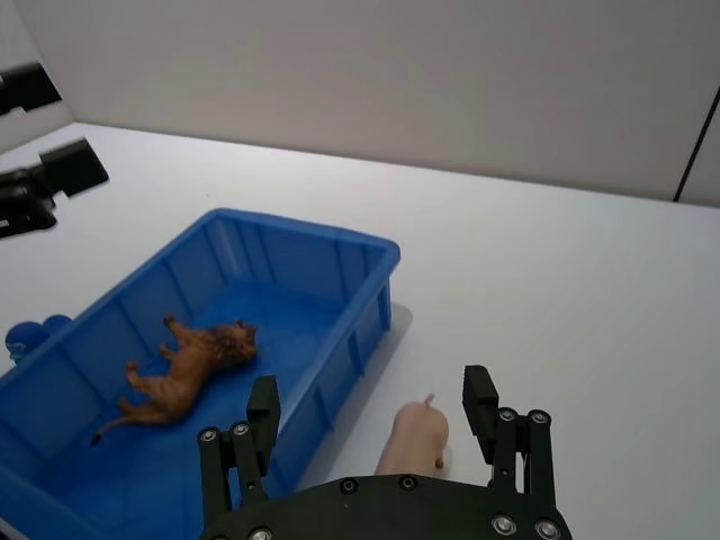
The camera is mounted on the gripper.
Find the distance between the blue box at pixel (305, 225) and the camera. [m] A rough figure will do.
0.35 m

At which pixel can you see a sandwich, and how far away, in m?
I can't see the sandwich here.

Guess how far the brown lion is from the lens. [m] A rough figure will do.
0.31 m

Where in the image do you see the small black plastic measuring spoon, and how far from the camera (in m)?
I can't find the small black plastic measuring spoon in this picture.

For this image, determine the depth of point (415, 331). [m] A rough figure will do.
0.35 m

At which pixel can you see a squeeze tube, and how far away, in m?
I don't see a squeeze tube.

